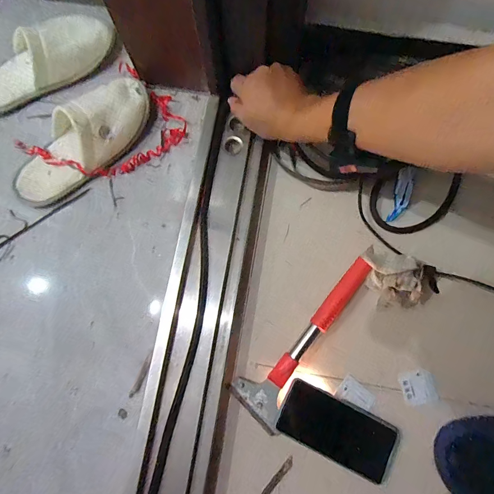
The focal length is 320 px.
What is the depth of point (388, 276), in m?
0.455
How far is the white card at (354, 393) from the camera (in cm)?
47.5
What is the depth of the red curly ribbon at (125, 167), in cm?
53.1
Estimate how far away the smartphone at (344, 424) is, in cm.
45.2
